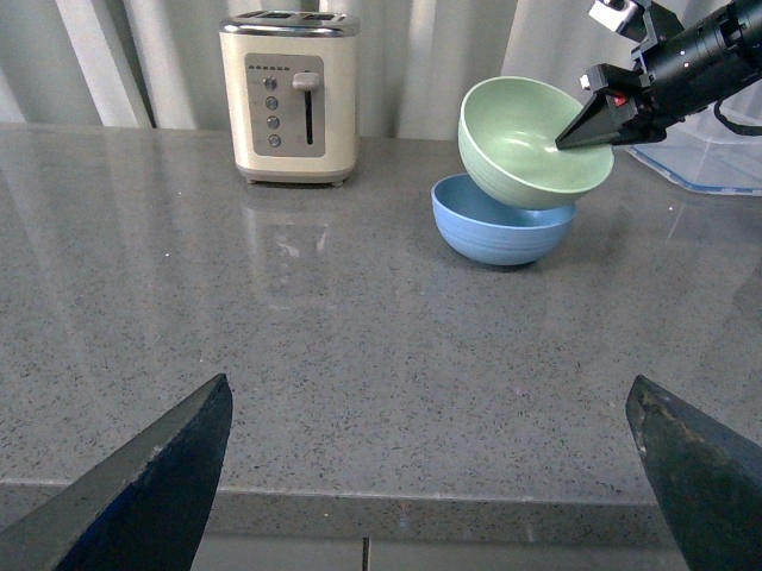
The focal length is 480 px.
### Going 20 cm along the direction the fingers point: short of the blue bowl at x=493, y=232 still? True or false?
true

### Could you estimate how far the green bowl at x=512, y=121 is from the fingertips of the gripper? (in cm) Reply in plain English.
The distance from the fingertips to the green bowl at x=512, y=121 is 42.5 cm.

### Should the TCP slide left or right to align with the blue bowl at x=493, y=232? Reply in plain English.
Aligning the TCP with the blue bowl at x=493, y=232 requires a shift to the right.

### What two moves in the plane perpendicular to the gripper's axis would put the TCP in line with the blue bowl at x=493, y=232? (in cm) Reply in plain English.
The in-plane displacement from the gripper axis to the blue bowl at x=493, y=232 amounts to 8.5 cm to the right and 8.4 cm down.

